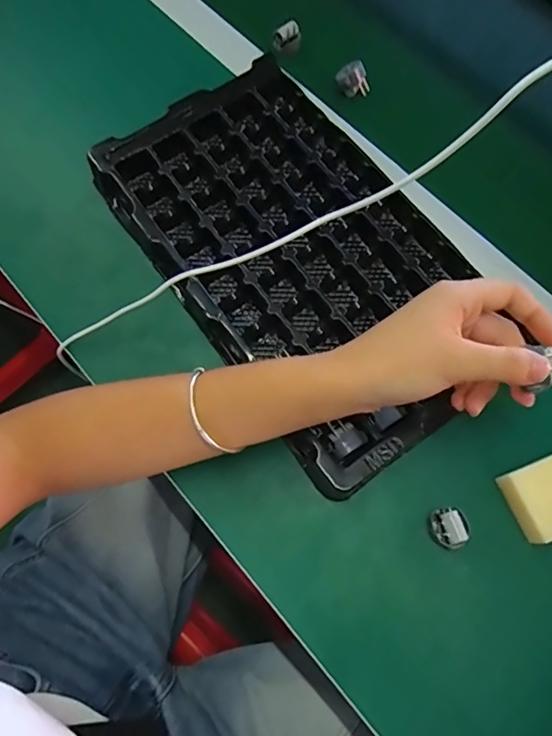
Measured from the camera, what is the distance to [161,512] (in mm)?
544

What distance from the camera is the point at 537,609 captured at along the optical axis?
1.095ft

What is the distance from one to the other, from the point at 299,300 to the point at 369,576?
0.716 feet

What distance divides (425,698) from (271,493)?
0.164 meters

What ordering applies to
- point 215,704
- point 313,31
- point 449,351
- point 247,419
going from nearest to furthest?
point 449,351 < point 247,419 < point 215,704 < point 313,31

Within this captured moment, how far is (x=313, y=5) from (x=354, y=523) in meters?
0.701

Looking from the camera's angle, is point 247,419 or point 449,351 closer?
point 449,351

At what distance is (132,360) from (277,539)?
190mm

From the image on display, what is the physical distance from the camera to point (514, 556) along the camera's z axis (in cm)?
35.2

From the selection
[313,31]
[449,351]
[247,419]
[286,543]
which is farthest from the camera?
[313,31]

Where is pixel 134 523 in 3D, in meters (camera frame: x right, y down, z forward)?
(-0.149, 0.163, 0.529)

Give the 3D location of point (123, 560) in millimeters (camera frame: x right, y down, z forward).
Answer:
(-155, 196, 511)

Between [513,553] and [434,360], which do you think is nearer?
[434,360]

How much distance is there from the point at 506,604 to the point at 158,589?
0.332 metres

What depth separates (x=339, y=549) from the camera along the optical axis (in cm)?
36.4

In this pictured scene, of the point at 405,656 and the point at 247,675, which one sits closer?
the point at 405,656

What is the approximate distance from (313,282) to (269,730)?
1.343ft

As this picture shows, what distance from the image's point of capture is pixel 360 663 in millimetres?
337

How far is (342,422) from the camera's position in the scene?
37.6 centimetres

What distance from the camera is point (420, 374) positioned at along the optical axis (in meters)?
0.288

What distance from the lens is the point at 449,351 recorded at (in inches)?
11.05

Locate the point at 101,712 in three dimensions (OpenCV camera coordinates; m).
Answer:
(-0.135, 0.267, 0.390)

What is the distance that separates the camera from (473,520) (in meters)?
0.364
